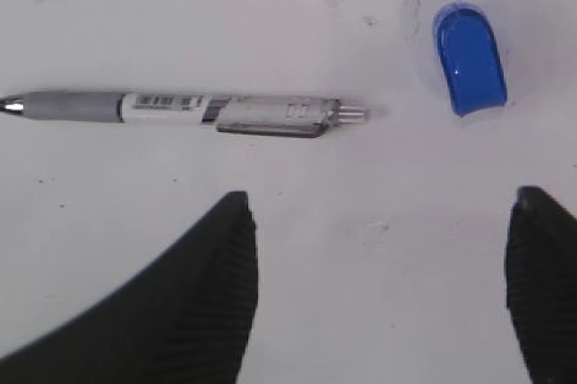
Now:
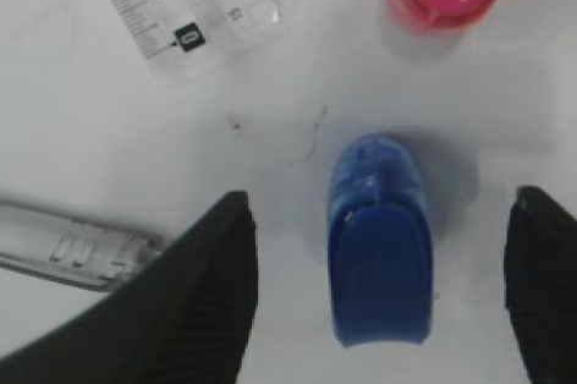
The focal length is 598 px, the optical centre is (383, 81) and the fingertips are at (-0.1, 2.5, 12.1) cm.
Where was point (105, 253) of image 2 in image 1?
[314, 109]
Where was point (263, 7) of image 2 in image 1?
out of view
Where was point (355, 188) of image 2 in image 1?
[445, 14]
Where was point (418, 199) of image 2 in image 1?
[481, 12]
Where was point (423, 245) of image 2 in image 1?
[489, 35]
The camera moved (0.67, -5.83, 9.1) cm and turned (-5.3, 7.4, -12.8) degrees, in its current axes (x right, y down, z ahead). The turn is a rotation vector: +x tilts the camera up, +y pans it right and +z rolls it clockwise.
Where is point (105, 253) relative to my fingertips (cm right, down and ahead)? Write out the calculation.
Match in image 1: (314, 109)
Lens distortion: small
Without the rotation = (314, 109) rotated by (5.3, -7.4, 12.8) degrees = (236, 29)
Parallax in y = 29 − 253 = -224 px
Pixels from centre = 29 − 81 = -52 px
Depth = (focal length × move down − pixels from centre × move ahead) / parallax = (598 × (-5.83) − (-52) × 9.1) / (-224) = (-3486.34 − (-473.2)) / (-224) = -3013.14 / (-224) = 13.5 cm
Right of the camera = (x − centre x) × depth / focal length = (105 − 383) × 13.5 / 598 = -6.3 cm
Down from the camera = (y − centre y) × depth / focal length = (253 − 81) × 13.5 / 598 = 3.9 cm
Offset = (right, down, depth) − fingertips = (-6.3, 3.9, 13.5) − (-0.1, 2.5, 12.1) = (-6.2, 1.4, 1.4) cm
Between the fingers? no
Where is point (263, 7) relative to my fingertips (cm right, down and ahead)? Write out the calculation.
Match in image 1: out of view, so can't triangulate
Depth by eye ≈ 12.4 cm
Right of the camera = (x − centre x) × depth / focal length = (263 − 383) × 12.4 / 598 = -2.5 cm
Down from the camera = (y − centre y) × depth / focal length = (7 − 81) × 12.4 / 598 = -1.5 cm
Offset = (right, down, depth) − fingertips = (-2.5, -1.5, 12.4) − (-0.1, 2.5, 12.1) = (-2.4, -4.0, 0.3) cm
Between the fingers? no
